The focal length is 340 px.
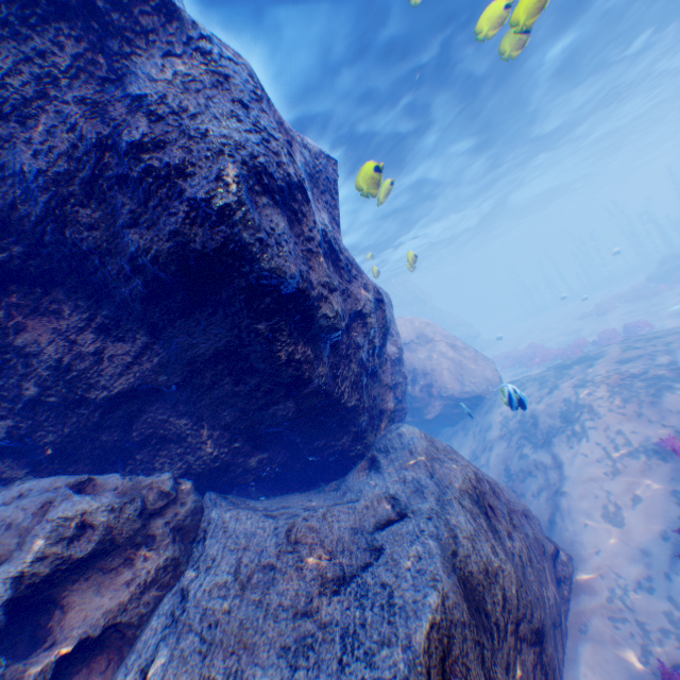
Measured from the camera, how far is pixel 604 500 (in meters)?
6.30

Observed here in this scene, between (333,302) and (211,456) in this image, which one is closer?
(333,302)

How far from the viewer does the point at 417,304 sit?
139 feet

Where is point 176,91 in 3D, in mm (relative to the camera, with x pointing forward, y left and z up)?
(3221, 1545, 2350)

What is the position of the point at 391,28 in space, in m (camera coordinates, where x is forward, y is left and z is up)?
(9.25, -1.40, 8.48)

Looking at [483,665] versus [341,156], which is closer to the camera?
[483,665]

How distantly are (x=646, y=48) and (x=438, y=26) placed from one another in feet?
52.3

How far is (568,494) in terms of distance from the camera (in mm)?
6902

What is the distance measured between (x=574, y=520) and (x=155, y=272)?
815 centimetres

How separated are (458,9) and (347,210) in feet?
31.8

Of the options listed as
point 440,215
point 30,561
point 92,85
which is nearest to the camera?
point 30,561

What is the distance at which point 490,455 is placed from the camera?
1005 centimetres

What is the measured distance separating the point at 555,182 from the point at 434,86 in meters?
31.5

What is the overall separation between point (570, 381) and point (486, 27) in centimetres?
835

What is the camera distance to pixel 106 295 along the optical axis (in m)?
3.78

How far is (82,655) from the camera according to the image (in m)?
3.09

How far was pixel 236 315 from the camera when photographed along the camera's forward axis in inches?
152

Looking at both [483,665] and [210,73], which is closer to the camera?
[483,665]

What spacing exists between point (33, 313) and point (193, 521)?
2863mm

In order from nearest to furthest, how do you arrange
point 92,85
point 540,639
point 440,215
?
point 92,85
point 540,639
point 440,215

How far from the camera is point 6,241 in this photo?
325 cm

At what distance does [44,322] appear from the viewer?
3551mm

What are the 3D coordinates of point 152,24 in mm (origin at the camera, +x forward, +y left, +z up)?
(3312, 1827, 3069)
